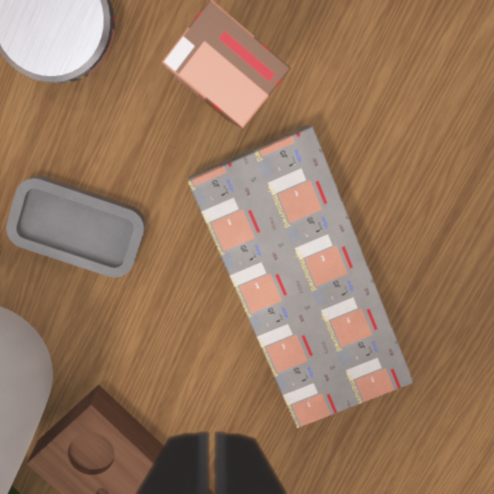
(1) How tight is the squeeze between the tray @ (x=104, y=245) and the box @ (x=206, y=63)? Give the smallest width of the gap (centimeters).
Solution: 9.8
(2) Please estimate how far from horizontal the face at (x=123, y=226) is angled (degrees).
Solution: 0
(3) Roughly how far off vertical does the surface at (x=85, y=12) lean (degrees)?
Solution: 90
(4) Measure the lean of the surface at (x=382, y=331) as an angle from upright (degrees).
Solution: 90
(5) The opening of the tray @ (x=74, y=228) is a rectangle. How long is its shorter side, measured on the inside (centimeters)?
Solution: 4.1
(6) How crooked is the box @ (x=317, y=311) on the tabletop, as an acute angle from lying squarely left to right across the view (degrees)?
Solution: 67
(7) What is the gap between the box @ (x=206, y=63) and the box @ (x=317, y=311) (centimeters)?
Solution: 2.8
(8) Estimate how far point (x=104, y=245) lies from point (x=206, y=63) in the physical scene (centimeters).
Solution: 23.8
